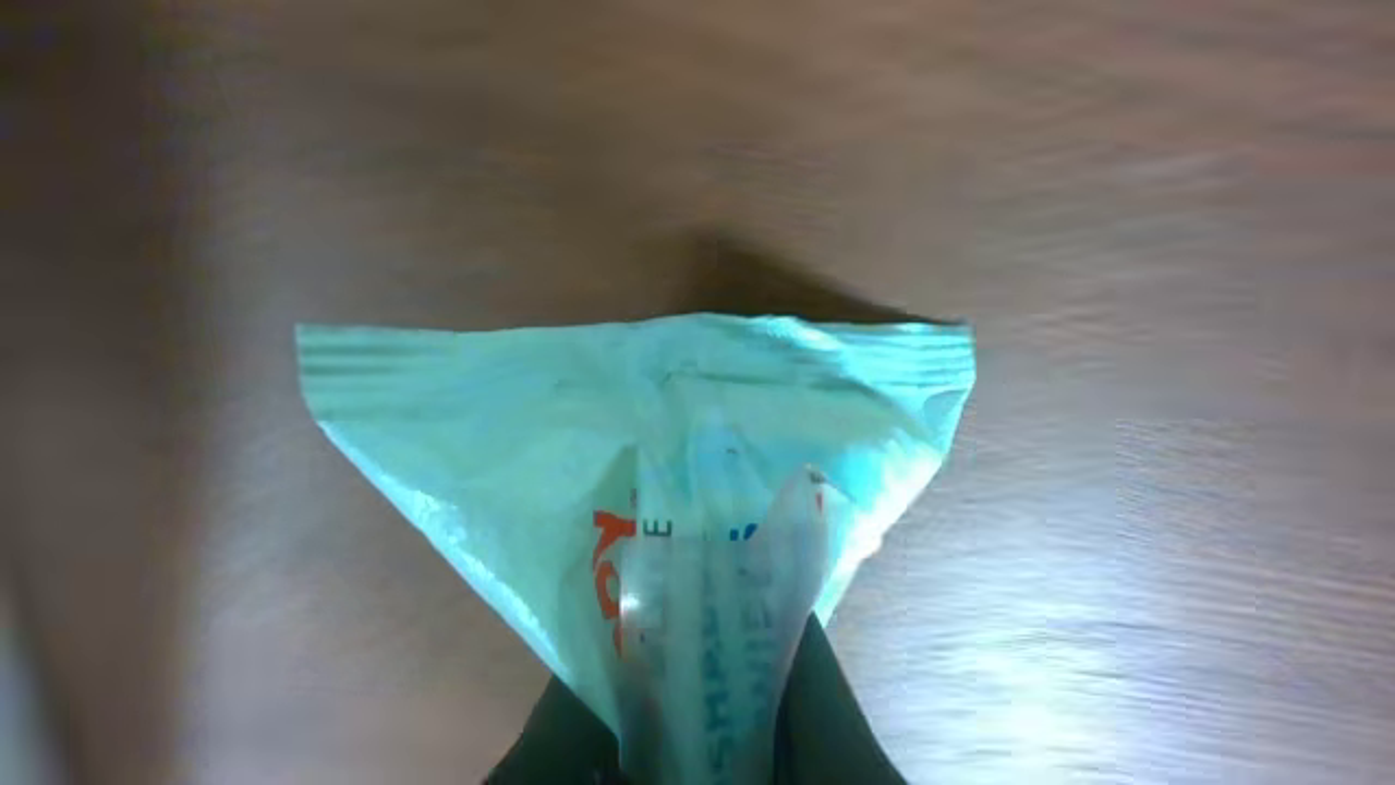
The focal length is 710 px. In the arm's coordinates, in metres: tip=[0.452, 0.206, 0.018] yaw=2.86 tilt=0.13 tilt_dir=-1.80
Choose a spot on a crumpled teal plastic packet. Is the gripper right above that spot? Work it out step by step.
Crumpled teal plastic packet: at (657, 461)
Spot straight below the gripper: (692, 562)
Gap right in the picture ≈ -0.004 m
Gap up in the picture ≈ 0.029 m
Picture right, in the arm's axes = (cos(yaw), sin(yaw)) = (cos(2.86), sin(2.86)) = (-0.961, 0.278)
Picture up, in the arm's axes = (-sin(yaw), cos(yaw)) = (-0.278, -0.961)
Move = gap right · picture right + gap up · picture up = -0.004 · (-0.961, 0.278) + 0.029 · (-0.278, -0.961) = (-0.004, -0.029) m
Goal = tip + move = (0.452, 0.206) + (-0.004, -0.029) = (0.448, 0.177) m
Length of the move = √((-0.004)² + (-0.029)²) = 0.029 m
Lined up (within 0.02 m)? 0.029 ≥ 0.02, so no
